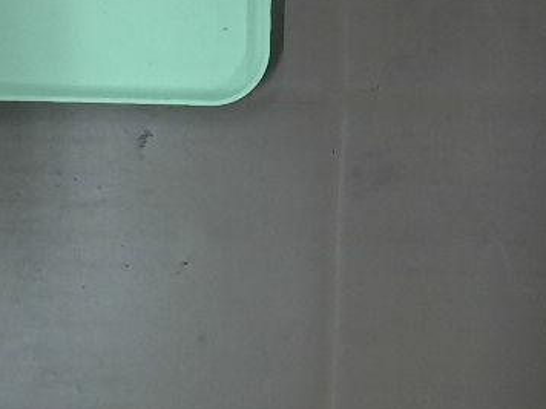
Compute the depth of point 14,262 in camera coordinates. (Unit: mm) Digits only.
458

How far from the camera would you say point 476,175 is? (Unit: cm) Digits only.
43.4

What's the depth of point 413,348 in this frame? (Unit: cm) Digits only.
45.7

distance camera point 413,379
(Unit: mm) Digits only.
460

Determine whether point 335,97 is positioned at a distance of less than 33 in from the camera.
Yes.

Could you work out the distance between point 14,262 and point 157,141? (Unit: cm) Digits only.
12.0

